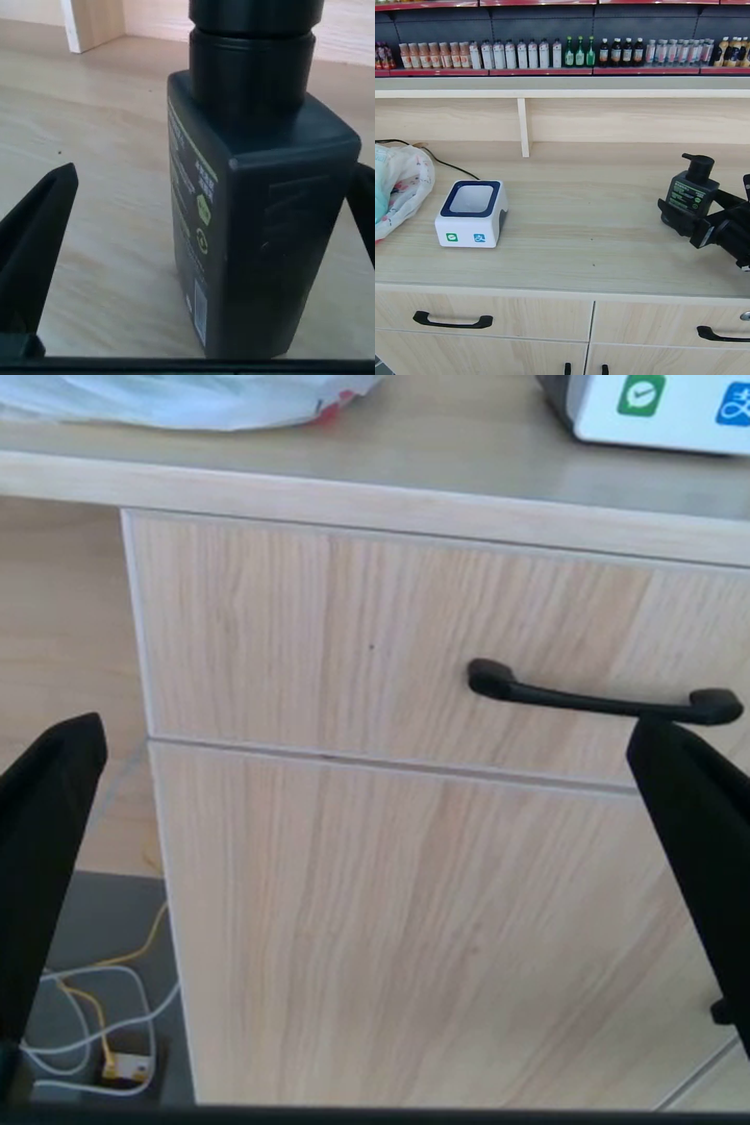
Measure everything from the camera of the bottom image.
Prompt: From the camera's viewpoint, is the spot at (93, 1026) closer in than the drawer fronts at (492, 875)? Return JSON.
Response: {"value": false}

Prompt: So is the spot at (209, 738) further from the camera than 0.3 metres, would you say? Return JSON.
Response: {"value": true}

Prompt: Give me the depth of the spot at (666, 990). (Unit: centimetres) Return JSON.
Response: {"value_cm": 53.7}

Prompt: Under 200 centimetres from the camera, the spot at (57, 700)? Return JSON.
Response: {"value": true}

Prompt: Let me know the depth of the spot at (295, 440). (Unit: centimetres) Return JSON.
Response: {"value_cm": 31.6}

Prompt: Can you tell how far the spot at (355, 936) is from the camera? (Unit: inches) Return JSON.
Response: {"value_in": 20.3}

